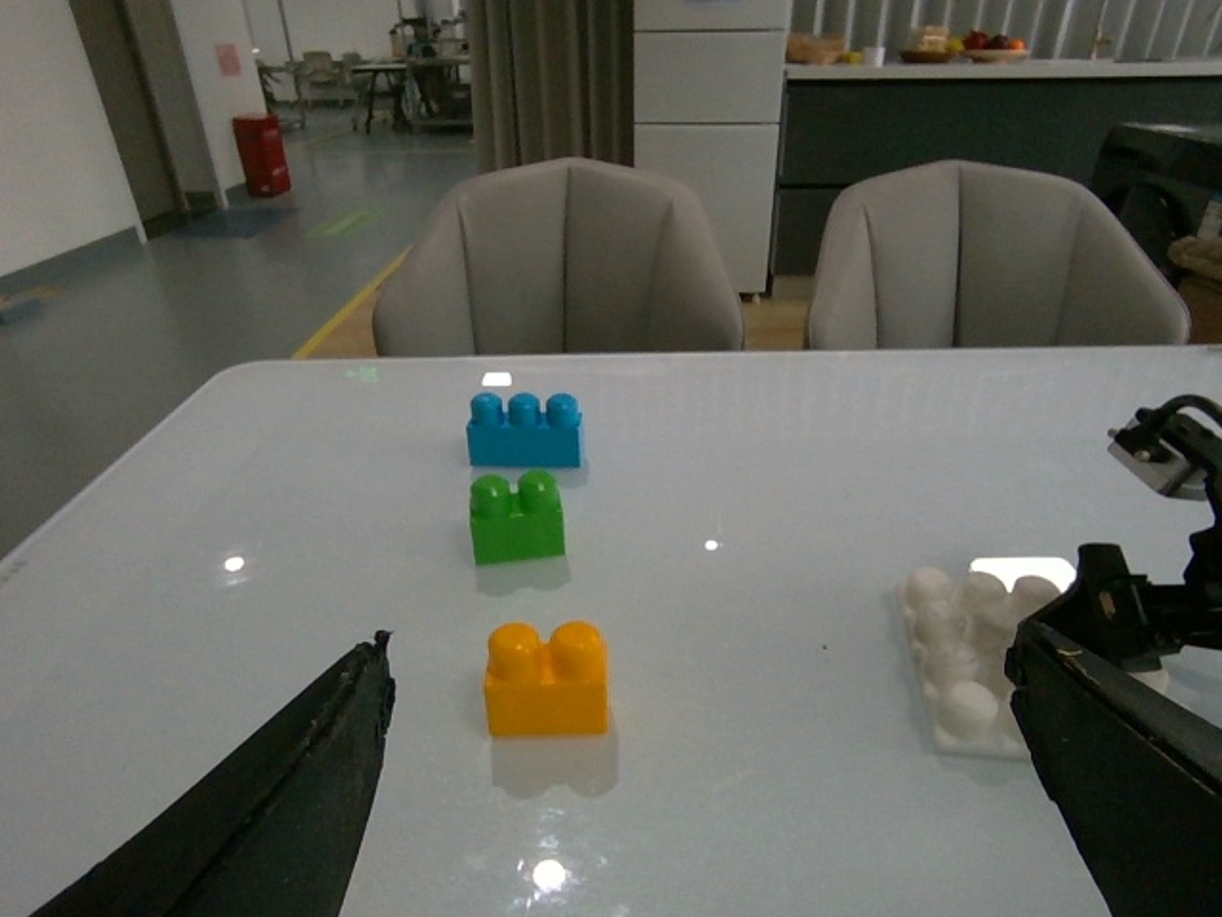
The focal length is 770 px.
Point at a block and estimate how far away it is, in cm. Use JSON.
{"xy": [545, 688], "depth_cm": 38.4}
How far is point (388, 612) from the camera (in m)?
0.497
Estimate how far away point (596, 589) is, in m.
0.511
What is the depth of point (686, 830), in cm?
35.7
